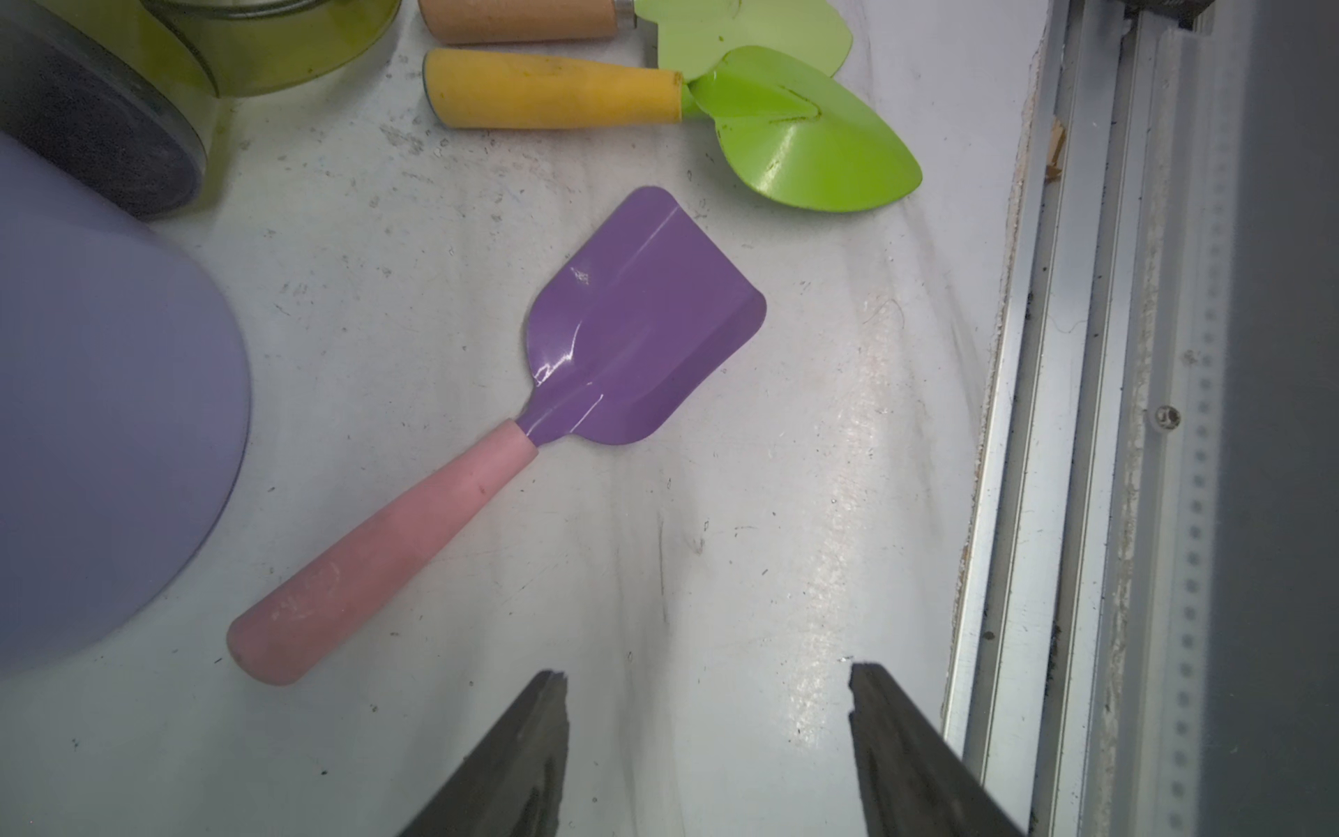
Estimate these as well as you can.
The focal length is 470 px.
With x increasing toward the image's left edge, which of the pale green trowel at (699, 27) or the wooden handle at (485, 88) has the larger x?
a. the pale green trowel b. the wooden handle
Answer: b
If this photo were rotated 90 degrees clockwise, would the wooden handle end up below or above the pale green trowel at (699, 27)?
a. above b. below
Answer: a
